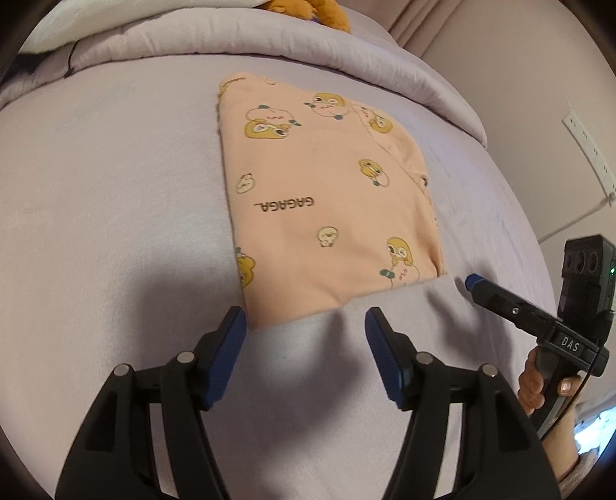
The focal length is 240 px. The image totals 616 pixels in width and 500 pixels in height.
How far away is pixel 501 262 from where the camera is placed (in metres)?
0.248

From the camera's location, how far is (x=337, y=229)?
0.138m

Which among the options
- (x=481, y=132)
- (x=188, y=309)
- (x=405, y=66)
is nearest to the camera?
(x=188, y=309)

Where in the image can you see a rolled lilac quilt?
(269, 42)

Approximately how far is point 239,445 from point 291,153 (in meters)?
0.186

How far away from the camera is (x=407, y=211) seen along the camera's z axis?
17.0 cm

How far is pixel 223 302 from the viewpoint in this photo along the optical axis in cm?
12.6

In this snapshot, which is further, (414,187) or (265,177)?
(414,187)

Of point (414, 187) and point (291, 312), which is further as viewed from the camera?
point (414, 187)

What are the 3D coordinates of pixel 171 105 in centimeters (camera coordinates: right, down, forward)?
(-12.8, -13.9, 16.6)

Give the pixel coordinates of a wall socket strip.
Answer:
(588, 150)

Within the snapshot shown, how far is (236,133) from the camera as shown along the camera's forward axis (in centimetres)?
14.4

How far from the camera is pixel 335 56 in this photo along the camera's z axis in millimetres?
272

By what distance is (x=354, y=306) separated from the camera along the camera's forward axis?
0.505 feet

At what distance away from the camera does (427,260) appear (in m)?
0.164

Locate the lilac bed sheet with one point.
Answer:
[96, 192]

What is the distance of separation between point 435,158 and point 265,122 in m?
0.254

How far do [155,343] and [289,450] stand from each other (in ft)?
0.318

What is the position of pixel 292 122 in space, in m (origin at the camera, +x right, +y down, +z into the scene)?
(-0.011, -0.103, 0.169)

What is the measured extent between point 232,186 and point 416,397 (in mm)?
146

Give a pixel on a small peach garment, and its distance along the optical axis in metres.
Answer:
(327,199), 0.144 metres
